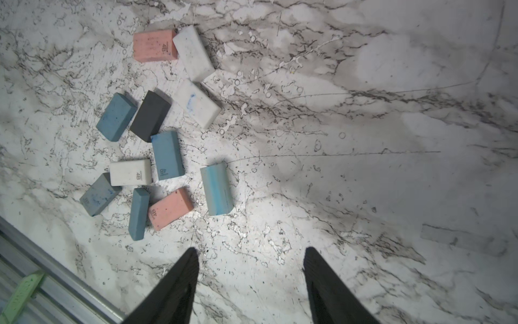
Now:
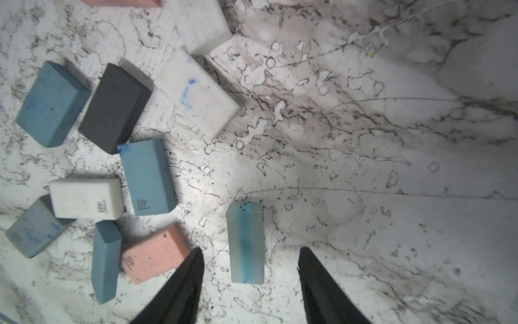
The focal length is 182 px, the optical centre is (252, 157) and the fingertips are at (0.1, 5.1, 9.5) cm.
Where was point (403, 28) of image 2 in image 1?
[308, 56]
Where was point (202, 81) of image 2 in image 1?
[198, 95]
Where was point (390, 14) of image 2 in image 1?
[300, 50]
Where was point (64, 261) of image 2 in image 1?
[111, 221]
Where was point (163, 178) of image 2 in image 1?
[175, 154]
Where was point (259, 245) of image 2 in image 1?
[222, 186]
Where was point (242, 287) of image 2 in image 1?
[227, 231]
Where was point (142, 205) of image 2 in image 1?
[163, 172]
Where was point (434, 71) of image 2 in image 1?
[330, 78]
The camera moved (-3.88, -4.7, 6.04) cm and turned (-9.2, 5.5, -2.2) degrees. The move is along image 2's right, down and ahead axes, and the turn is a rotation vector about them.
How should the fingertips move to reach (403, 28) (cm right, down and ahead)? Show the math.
Match in image 1: (308, 56)
Lens distortion: small
Without the rotation = (308, 56) rotated by (9.2, -5.5, 2.2) degrees = (299, 19)
Parallax in x = 299 − 403 = -104 px
Pixels from centre = 299 − 252 = 47 px
Depth = (focal length × move right − pixels from centre × move ahead) / parallax = (182 × (-3.88) − 47 × 6.04) / (-104) = (-706.16 − 283.88) / (-104) = -990.04 / (-104) = 9.5 cm
Right of the camera ≈ 8.0 cm
Down from the camera ≈ -6.3 cm
Offset = (right, down, depth) − fingertips = (8.0, -6.3, 9.5) − (0.1, 5.1, 9.5) = (7.9, -11.4, 0.0) cm
Would the fingertips close on that exact spot? no
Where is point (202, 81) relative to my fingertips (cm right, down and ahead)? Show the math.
Match in image 1: (198, 95)
Lens distortion: small
Without the rotation = (198, 95) rotated by (9.2, -5.5, 2.2) degrees = (177, 55)
Parallax in y = 55 − 81 = -26 px
Pixels from centre = 55 − 157 = -102 px
Depth = (focal length × move down − pixels from centre × move ahead) / parallax = (182 × (-4.7) − (-102) × 6.04) / (-26) = (-855.4 − (-616.08)) / (-26) = -239.32 / (-26) = 9.2 cm
Right of the camera ≈ -2.5 cm
Down from the camera ≈ -3.5 cm
Offset = (right, down, depth) − fingertips = (-2.5, -3.5, 9.2) − (0.1, 5.1, 9.5) = (-2.6, -8.6, -0.3) cm
Would the fingertips close on that exact spot? no
